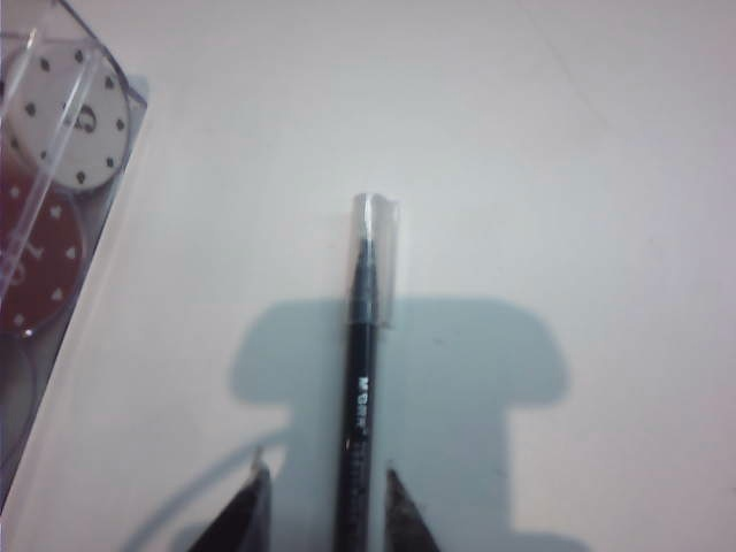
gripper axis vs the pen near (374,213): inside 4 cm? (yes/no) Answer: yes
